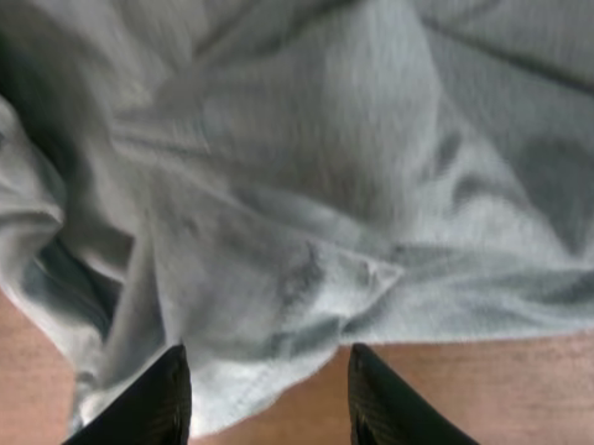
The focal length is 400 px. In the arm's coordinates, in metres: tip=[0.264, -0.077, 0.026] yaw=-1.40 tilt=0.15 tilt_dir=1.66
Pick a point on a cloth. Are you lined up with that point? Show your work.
Cloth: at (286, 178)
Spot straight below the gripper: (279, 312)
Offset right in the image ≈ 0.000 m
Offset up in the image ≈ 0.036 m
Image right, in the arm's axes = (cos(yaw), sin(yaw)) = (cos(-1.40), sin(-1.40)) = (0.170, -0.985)
Image up, in the arm's axes = (-sin(yaw), cos(yaw)) = (0.985, 0.170)
Move = offset right · image right + offset up · image up = 0.000 · (0.170, -0.985) + 0.036 · (0.985, 0.170) = (0.035, 0.006) m
Goal = tip + move = (0.264, -0.077) + (0.035, 0.006) = (0.299, -0.071) m
Length of the move = √(0.035² + 0.006²) = 0.036 m
Lined up (within 0.02 m)? 0.036 ≥ 0.02, so no
